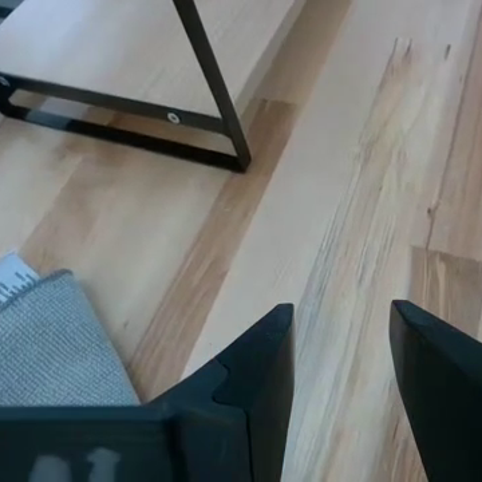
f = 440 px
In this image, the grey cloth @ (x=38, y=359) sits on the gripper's left.
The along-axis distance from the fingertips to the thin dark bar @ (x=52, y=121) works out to 8.8in.
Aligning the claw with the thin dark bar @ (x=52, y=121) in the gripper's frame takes 7.4in to the left and 1.3in up.
